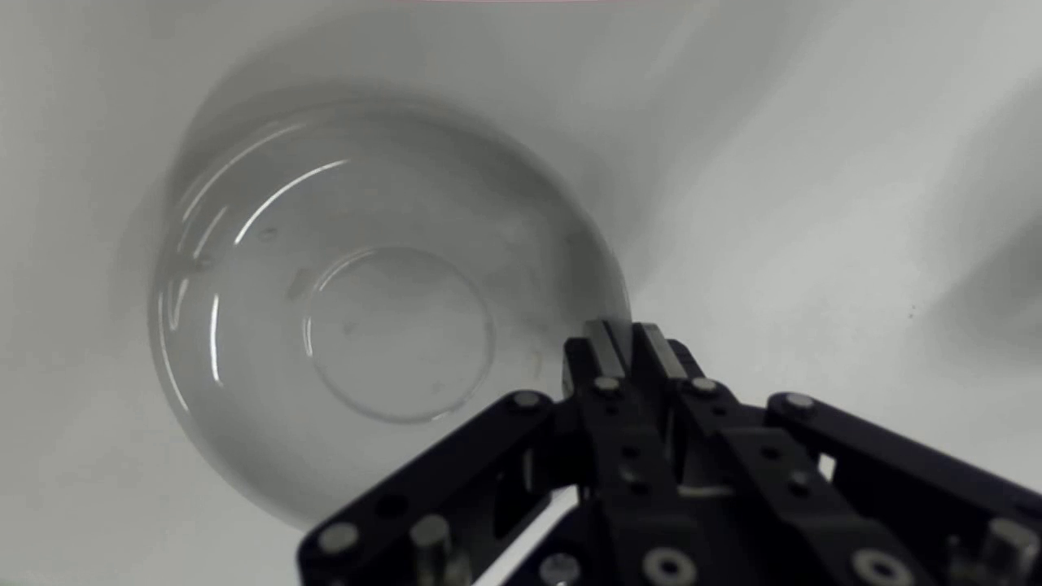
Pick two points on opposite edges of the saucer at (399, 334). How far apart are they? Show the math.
Actual size ≈ 15.2 cm
Edges: (165, 389), (557, 184)
Size in the image = √((557 - 165)² + (389 - 184)²) = 442 px
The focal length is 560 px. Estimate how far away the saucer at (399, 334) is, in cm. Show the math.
Distance from the camera = focal length × actual size / size in the image = 560 × 15.2 / 442 = 19.3 cm
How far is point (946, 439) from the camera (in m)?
0.20
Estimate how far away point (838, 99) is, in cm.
16.3
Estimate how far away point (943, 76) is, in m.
0.16
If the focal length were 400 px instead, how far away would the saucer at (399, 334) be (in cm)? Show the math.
Distance from the camera = focal length × actual size / size in the image = 400 × 15.2 / 442 = 13.8 cm
